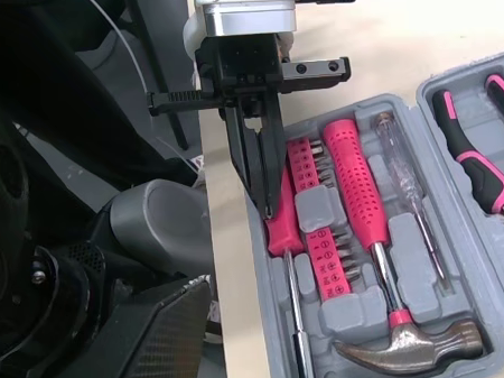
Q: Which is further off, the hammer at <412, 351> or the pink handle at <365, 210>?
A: the pink handle
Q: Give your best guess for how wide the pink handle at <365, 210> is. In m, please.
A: approx. 0.02 meters
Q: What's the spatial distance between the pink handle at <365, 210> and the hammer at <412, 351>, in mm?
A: approx. 88 millimeters
